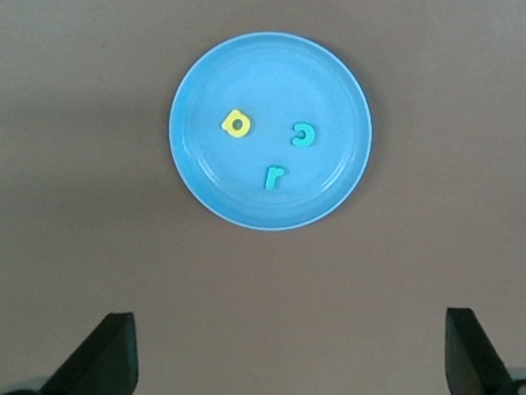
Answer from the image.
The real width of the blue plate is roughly 7.8 inches.
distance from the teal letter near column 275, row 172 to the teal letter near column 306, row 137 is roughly 1.9 inches
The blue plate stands 0.8 inches high.
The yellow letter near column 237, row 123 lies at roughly 20.8 inches from the camera.
